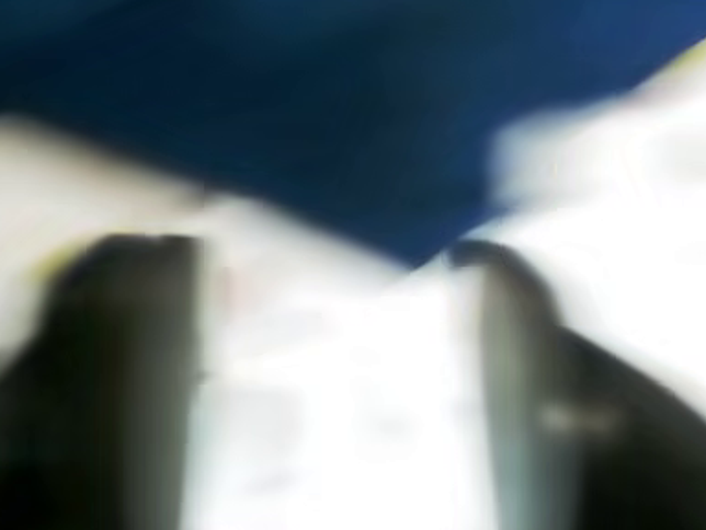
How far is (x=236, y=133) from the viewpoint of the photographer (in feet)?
0.682

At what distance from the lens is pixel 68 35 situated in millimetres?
202

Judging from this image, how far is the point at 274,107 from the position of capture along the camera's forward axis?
0.209 m

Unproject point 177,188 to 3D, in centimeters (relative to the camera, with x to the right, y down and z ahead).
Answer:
(-3.6, -1.5, 20.7)

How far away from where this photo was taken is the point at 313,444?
0.215m

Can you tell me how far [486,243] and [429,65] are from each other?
0.125ft

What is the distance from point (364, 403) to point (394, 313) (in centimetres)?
2.0

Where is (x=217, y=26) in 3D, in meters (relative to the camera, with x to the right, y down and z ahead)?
(-0.027, -0.046, 0.206)

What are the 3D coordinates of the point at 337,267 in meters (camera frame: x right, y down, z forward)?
(-0.003, 0.001, 0.213)

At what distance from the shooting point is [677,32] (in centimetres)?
21.8

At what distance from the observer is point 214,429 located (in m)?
0.212

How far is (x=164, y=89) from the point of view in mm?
205

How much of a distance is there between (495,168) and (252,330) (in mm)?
61

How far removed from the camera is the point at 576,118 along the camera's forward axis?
21.7 cm

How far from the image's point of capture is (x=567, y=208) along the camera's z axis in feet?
0.716
